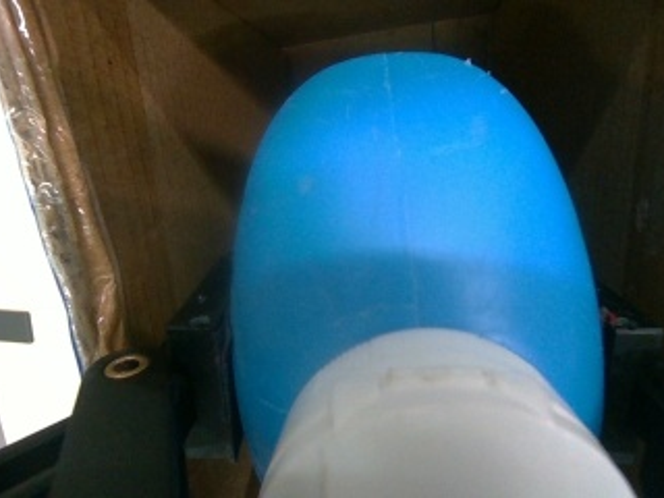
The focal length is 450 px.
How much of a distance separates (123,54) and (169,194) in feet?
0.092

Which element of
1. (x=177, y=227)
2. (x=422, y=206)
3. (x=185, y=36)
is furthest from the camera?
(x=185, y=36)

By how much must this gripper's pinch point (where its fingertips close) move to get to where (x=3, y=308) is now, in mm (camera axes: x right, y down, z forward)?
(-230, 31, 189)

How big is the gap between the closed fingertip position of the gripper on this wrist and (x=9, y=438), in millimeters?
353

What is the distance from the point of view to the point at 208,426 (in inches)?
2.80

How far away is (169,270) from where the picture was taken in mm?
83

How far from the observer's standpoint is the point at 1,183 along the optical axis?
0.907 ft

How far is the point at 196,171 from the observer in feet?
0.361

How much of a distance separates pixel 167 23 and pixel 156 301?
0.209 feet

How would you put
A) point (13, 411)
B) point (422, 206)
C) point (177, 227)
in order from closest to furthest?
point (422, 206), point (177, 227), point (13, 411)

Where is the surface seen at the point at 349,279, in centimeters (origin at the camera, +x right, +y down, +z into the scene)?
(0.2, 0.4, 6.2)

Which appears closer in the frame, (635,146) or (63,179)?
(63,179)

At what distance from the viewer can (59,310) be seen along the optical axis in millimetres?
297

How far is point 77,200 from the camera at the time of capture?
71 mm

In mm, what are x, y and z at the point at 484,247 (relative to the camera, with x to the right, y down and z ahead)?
(21, 0, 62)

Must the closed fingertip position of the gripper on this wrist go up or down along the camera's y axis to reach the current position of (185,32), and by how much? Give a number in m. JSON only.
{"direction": "up", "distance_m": 0.060}

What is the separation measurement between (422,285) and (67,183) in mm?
55

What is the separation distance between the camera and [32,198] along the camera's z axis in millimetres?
68

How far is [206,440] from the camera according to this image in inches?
2.82

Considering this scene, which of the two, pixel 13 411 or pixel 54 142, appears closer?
pixel 54 142

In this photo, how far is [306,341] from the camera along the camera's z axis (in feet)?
0.208

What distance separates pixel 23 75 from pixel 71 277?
30mm

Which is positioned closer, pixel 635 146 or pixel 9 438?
pixel 635 146

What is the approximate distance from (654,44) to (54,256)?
117 millimetres

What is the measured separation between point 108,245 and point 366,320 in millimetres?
47

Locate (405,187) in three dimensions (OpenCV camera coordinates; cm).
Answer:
(1.0, -0.9, 6.3)

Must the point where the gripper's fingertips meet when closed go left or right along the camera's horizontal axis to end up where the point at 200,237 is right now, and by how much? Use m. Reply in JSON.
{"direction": "left", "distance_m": 0.041}
